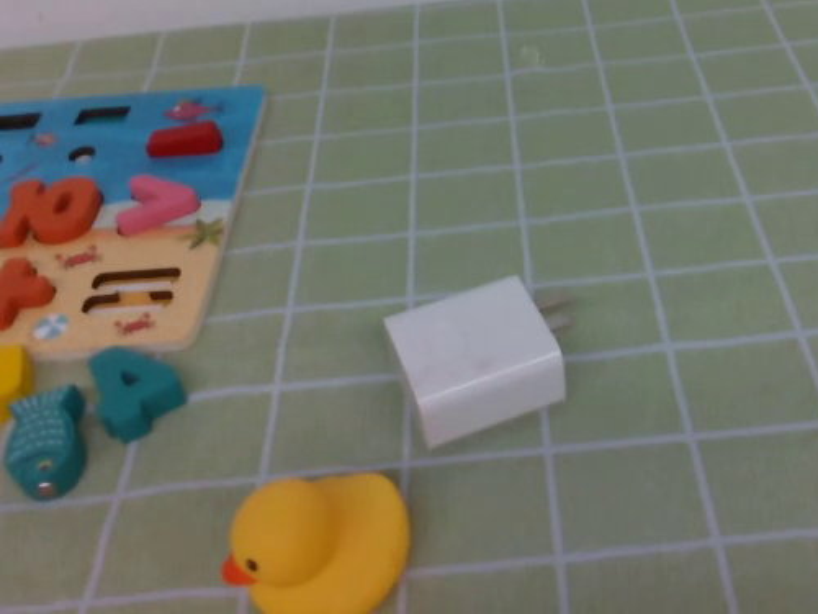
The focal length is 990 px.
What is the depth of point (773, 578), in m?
0.302
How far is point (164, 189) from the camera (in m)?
0.449
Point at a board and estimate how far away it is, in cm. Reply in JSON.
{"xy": [128, 285], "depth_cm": 41.1}
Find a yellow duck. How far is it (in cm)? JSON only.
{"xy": [321, 544], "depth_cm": 28.1}
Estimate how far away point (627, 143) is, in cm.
46.8
